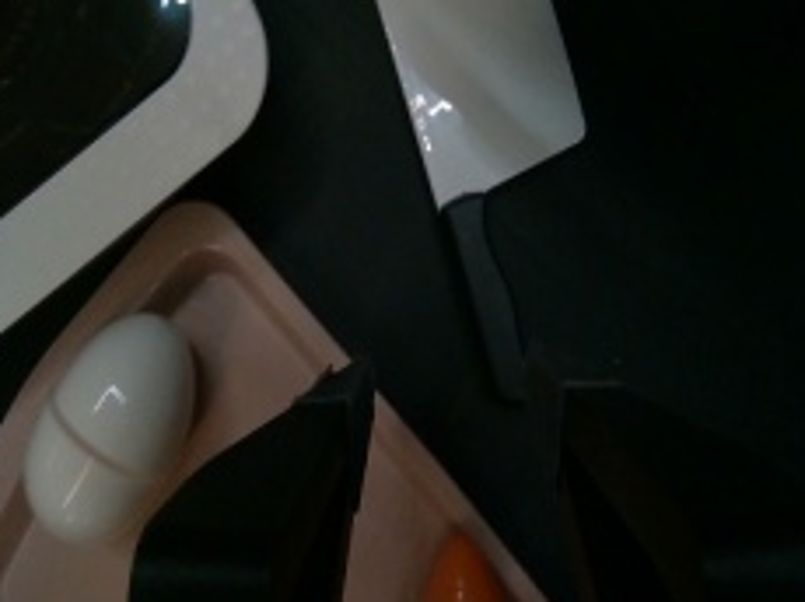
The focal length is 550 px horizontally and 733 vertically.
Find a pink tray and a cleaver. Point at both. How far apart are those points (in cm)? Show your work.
Pink tray: at (379, 565), depth ~ 16.4 cm
Cleaver: at (449, 29), depth ~ 16.6 cm
Difference in the image plane ~ 12.3 cm
Depth difference = 16.6 - 16.4 = 0.2 cm
Total distance = sqrt(difference in the image plane**2 + depth difference**2) = sqrt(12.3**2 + 0.2**2) = 12.3 cm
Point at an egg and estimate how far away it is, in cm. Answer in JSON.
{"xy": [110, 425], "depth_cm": 13.0}
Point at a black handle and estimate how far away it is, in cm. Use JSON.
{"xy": [498, 299], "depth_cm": 16.5}
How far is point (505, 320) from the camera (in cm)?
16.5
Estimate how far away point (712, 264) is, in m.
0.172
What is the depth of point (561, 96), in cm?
16.8
